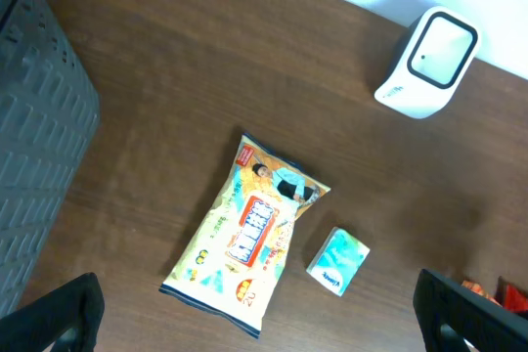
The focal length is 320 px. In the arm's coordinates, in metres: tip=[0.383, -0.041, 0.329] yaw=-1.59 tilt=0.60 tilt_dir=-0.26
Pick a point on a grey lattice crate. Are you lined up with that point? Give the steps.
Grey lattice crate: pixel (23, 122)
Where the gripper would land if it went straight down: (219, 233)
Offset right in the image ≈ -0.155 m
Offset up in the image ≈ 0.089 m
Image right, in the arm's axes = (cos(yaw), sin(yaw)) = (cos(-1.59), sin(-1.59)) = (-0.019, -1.000)
Image up, in the arm's axes = (-sin(yaw), cos(yaw)) = (1.000, -0.019)
Move = offset right × image right + offset up × image up = -0.155 × (-0.019, -1.000) + 0.089 × (1.000, -0.019) = (0.092, 0.153) m
Goal = tip + move = (0.383, -0.041) + (0.092, 0.153) = (0.475, 0.112) m
Distance to move = √(0.092² + 0.153²) = 0.179 m
Lined up (within 0.02 m)? 0.179 ≥ 0.02, so no
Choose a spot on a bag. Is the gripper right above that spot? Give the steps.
Bag: pixel (222, 279)
Where the gripper would land if it went straight down: (219, 233)
Offset right in the image ≈ 0.005 m
Offset up in the image ≈ -0.056 m
Image right, in the arm's axes = (cos(yaw), sin(yaw)) = (cos(-1.59), sin(-1.59)) = (-0.019, -1.000)
Image up, in the arm's axes = (-sin(yaw), cos(yaw)) = (1.000, -0.019)
Move = offset right × image right + offset up × image up = 0.005 × (-0.019, -1.000) + (-0.056) × (1.000, -0.019) = (-0.056, -0.004) m
Goal = tip + move = (0.383, -0.041) + (-0.056, -0.004) = (0.327, -0.045) m
Distance to move = √((-0.056)² + (-0.004)²) = 0.056 m
Lined up (within 0.02 m)? 0.056 ≥ 0.02, so no
